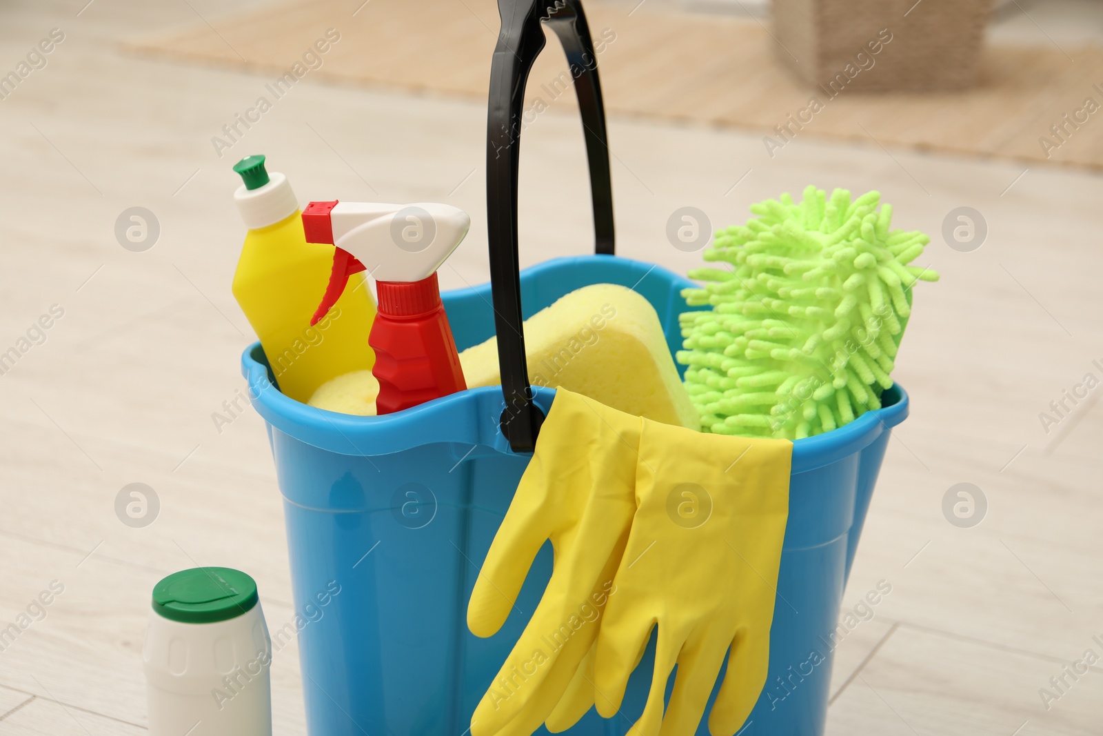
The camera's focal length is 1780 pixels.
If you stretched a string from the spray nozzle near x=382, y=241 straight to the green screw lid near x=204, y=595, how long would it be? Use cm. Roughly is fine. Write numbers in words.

twenty-three centimetres

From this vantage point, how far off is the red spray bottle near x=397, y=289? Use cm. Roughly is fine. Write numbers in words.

one hundred five centimetres

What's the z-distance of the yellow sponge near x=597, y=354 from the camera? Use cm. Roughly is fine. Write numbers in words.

one hundred ten centimetres

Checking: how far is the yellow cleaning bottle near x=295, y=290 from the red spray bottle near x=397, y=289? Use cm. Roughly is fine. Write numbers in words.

eleven centimetres

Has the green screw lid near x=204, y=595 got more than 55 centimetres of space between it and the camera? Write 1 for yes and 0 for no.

1

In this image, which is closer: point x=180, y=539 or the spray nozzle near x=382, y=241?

the spray nozzle near x=382, y=241

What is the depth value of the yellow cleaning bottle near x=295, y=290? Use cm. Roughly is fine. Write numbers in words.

one hundred thirteen centimetres

